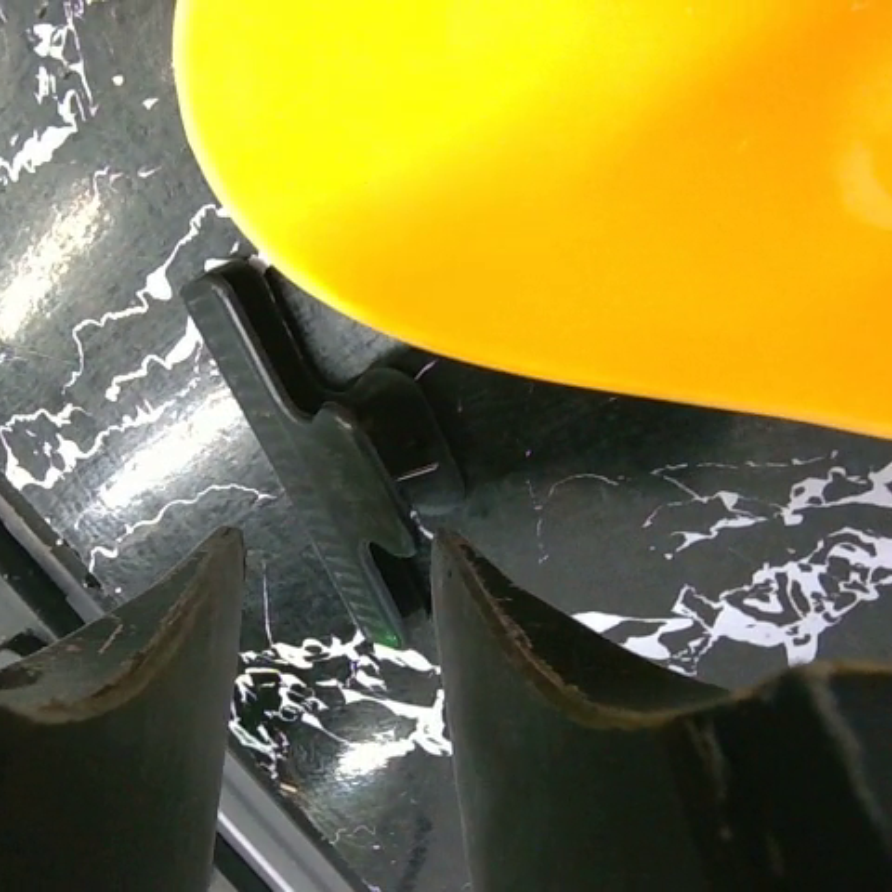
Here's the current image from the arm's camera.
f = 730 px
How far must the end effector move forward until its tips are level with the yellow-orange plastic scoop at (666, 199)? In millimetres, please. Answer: Estimated 7 mm.
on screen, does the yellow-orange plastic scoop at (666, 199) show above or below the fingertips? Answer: The yellow-orange plastic scoop at (666, 199) appears above the fingertips in the photo.
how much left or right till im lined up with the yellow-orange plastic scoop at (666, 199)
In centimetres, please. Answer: Looks like 4.4 cm right.
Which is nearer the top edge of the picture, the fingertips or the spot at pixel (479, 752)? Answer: The fingertips are nearer the top of the picture than the spot at pixel (479, 752).
